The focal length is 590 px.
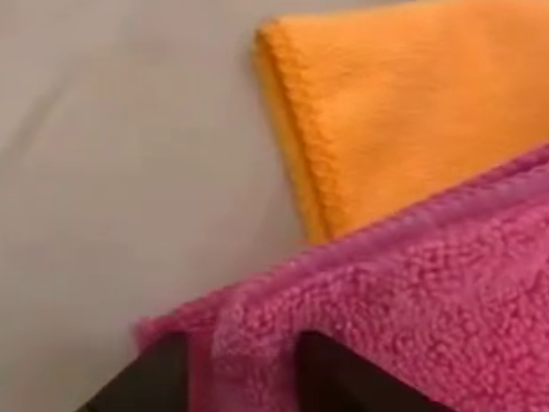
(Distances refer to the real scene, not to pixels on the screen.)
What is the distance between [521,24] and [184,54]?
8.0cm

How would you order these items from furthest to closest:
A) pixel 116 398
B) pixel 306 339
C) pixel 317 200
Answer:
pixel 317 200 → pixel 306 339 → pixel 116 398

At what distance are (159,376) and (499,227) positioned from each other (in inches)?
3.08

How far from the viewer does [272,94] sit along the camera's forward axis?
0.442 feet

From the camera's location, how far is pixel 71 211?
11.0 cm

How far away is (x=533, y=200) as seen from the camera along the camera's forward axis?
129 millimetres

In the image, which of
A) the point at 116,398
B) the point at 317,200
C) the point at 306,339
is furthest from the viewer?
the point at 317,200

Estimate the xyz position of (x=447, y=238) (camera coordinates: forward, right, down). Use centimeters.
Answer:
(12.2, 3.4, 0.7)

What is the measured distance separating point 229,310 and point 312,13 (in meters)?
0.08

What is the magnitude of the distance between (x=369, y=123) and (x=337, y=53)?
0.70 inches

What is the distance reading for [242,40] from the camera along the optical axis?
0.14 m

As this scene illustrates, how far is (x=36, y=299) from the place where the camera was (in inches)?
4.02

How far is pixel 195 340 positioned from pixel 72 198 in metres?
0.04

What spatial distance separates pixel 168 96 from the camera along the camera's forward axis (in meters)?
0.13

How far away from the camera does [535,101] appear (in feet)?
0.48

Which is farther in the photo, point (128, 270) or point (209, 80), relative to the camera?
point (209, 80)

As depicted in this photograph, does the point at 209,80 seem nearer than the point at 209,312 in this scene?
No

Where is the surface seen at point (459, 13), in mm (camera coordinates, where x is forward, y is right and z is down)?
(148, 43, -45)

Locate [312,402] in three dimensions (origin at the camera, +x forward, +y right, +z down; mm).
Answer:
(97, 6, 33)

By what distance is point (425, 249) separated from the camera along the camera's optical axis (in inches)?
4.71

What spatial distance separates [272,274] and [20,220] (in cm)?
4.9

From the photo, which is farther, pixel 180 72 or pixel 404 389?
pixel 180 72

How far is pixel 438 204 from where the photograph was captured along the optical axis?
0.418ft
